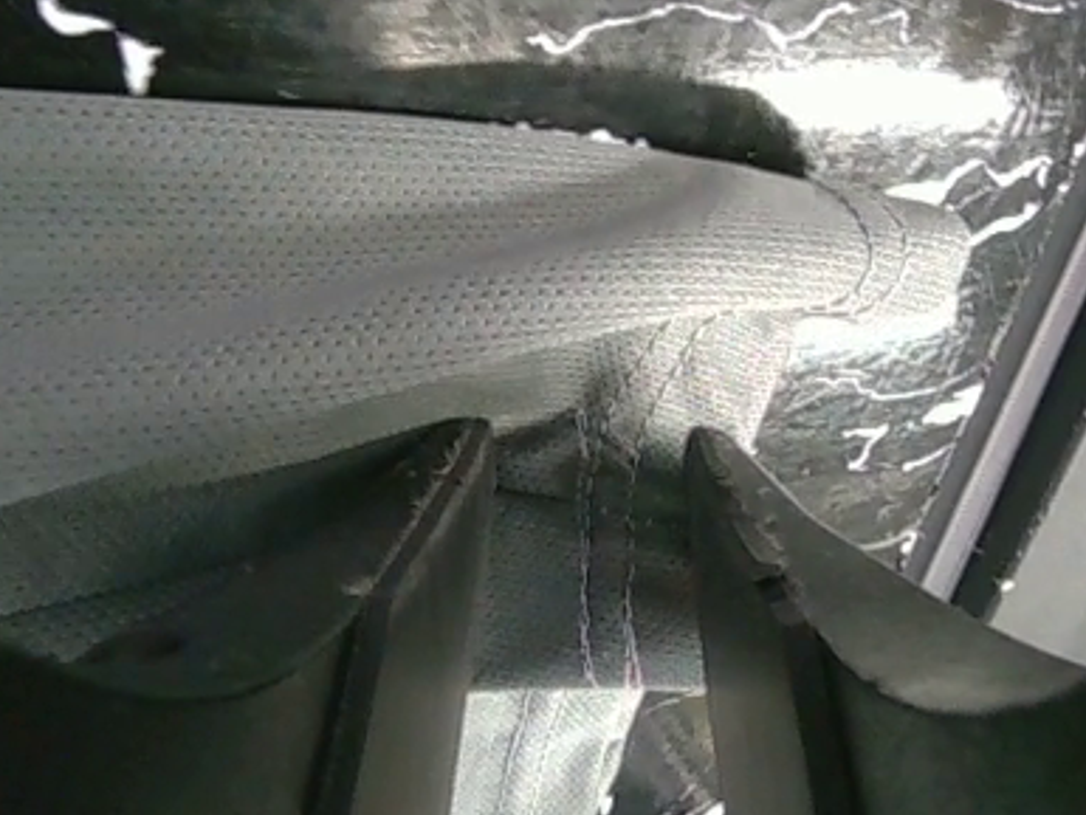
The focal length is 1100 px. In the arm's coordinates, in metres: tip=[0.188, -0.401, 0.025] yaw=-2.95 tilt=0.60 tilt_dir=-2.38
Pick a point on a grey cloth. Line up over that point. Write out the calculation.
Grey cloth: pixel (15, 331)
Spot straight below the gripper: (579, 454)
Offset right in the image ~ -0.061 m
Offset up in the image ~ 0.042 m
Image right, in the arm's axes = (cos(yaw), sin(yaw)) = (cos(-2.95), sin(-2.95)) = (-0.982, -0.190)
Image up, in the arm's axes = (-sin(yaw), cos(yaw)) = (0.190, -0.982)
Move = offset right * image right + offset up * image up = -0.061 * (-0.982, -0.190) + 0.042 * (0.190, -0.982) = (0.068, -0.030) m
New position = tip + move = (0.188, -0.401) + (0.068, -0.030) = (0.256, -0.431) m
Length of the move = sqrt(0.068**2 + (-0.030)**2) = 0.074 m
Lined up already (within 0.02 m)? 0.074 >= 0.02, so no
